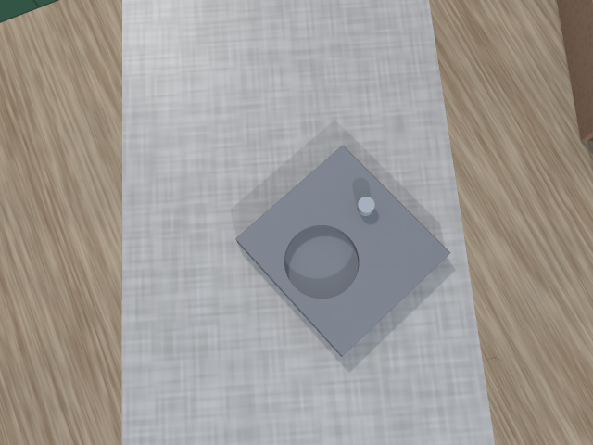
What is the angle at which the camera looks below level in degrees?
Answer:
76
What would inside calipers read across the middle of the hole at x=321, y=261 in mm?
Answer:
51
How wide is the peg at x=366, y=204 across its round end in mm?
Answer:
12
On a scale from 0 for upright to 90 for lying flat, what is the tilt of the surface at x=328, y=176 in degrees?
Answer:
90
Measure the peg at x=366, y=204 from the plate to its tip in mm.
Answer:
8
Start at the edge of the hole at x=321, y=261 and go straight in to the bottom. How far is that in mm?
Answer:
8
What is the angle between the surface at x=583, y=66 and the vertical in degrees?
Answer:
0
